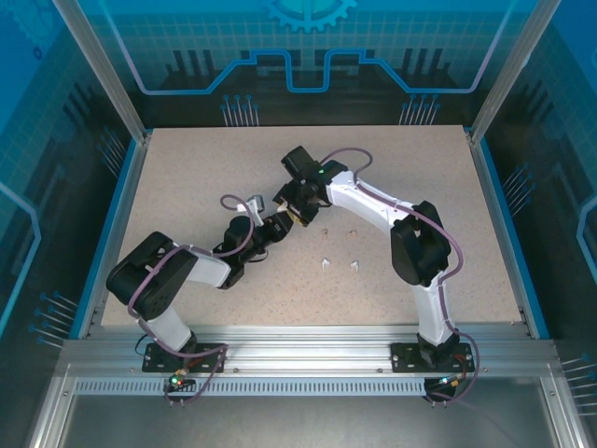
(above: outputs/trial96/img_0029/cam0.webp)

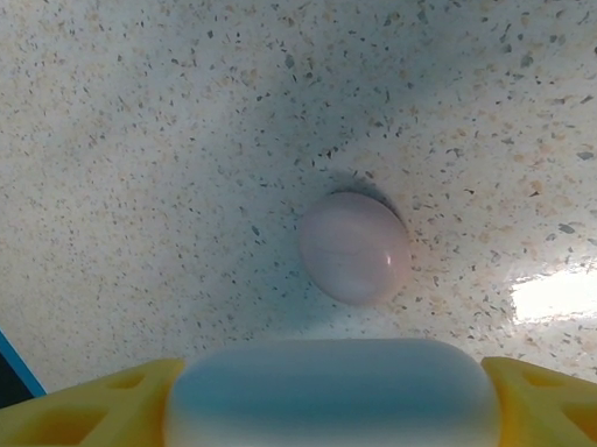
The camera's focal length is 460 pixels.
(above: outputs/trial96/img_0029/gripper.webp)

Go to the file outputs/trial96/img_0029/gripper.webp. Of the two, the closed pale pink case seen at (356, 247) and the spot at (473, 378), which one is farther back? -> The closed pale pink case seen at (356, 247)
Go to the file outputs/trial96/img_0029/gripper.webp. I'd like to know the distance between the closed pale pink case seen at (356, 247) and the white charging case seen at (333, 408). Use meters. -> Approx. 0.106 m
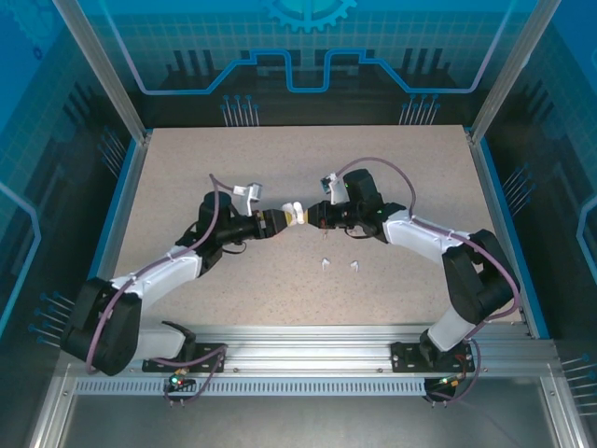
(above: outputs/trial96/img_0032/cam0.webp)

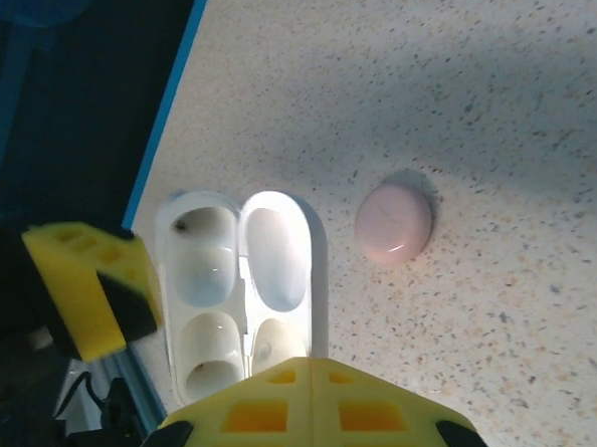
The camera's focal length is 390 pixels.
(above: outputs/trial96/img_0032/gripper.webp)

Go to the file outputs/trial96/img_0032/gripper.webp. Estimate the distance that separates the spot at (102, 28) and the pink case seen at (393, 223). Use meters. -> Approx. 0.551 m
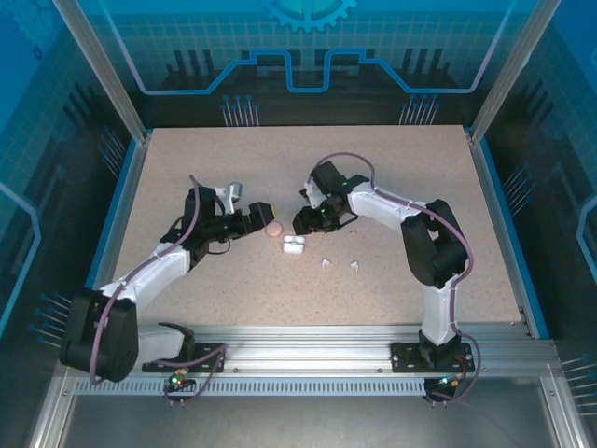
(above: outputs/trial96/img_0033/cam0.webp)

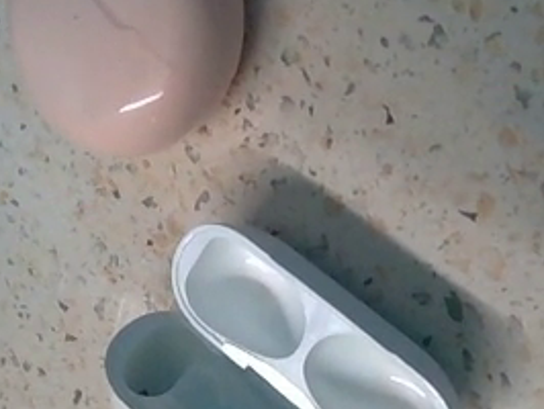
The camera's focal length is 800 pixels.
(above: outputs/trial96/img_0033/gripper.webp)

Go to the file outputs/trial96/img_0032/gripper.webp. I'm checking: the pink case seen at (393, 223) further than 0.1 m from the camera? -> Yes
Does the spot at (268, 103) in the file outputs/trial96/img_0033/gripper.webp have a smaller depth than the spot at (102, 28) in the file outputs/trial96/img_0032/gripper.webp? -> Yes
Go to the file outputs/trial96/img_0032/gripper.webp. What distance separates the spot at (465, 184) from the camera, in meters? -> Approx. 0.216 m
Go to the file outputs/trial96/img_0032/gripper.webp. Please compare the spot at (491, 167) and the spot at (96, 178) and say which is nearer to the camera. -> The spot at (491, 167)
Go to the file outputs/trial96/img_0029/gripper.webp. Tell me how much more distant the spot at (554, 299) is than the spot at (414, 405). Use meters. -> Approx. 0.092 m
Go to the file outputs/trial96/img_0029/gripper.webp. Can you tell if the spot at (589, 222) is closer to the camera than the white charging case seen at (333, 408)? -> No
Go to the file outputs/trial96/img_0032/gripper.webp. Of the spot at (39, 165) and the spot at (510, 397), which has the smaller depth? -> The spot at (510, 397)
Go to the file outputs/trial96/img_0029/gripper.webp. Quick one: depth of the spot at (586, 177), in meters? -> Approx. 0.140 m
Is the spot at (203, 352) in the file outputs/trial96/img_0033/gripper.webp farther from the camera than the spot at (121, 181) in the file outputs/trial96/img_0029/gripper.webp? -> No
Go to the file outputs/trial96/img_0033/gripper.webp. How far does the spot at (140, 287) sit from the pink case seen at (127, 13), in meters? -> Approx. 0.061 m
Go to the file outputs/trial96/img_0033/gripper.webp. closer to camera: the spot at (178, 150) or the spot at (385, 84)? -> The spot at (385, 84)
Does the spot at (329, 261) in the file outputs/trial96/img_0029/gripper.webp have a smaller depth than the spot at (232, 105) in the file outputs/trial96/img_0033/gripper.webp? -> No
